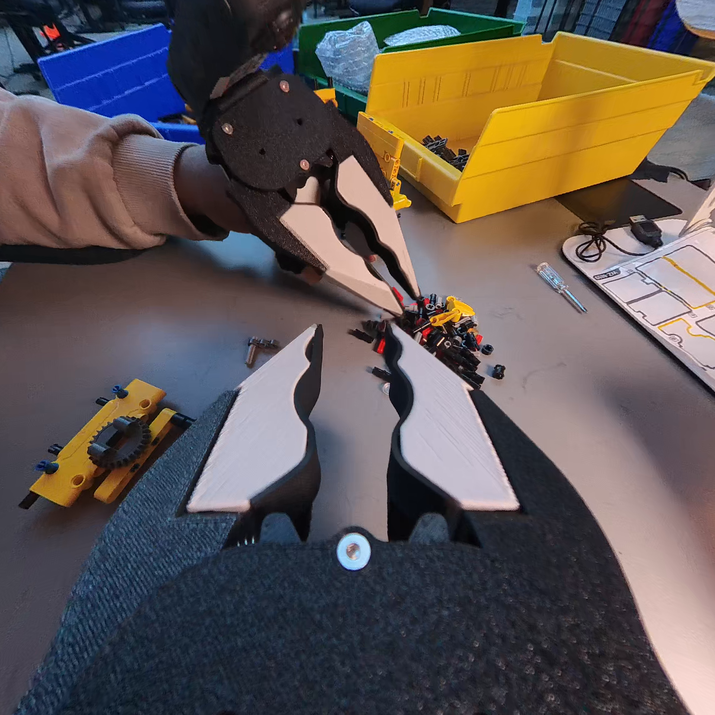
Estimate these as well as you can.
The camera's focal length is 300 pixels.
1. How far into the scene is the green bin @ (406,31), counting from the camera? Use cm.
50.8 cm
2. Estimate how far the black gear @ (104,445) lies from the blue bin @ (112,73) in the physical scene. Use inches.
21.4 in
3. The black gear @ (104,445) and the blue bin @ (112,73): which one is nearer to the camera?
the black gear
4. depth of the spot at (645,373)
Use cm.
21.0 cm
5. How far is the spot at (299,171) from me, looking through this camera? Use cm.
17.8 cm
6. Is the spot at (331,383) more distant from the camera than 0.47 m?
nope
